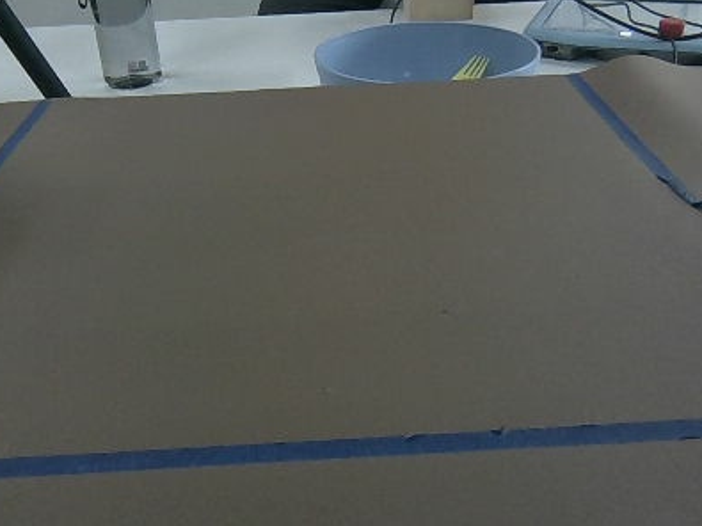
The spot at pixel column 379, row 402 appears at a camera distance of 31.1 cm.
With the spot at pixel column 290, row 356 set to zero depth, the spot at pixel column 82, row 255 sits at 8.0 cm.
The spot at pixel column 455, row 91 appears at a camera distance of 61.2 cm.
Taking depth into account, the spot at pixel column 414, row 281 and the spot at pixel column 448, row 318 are 3.4 cm apart.
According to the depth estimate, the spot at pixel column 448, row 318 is 35.8 cm from the camera.
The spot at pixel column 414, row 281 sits 38.5 cm from the camera.
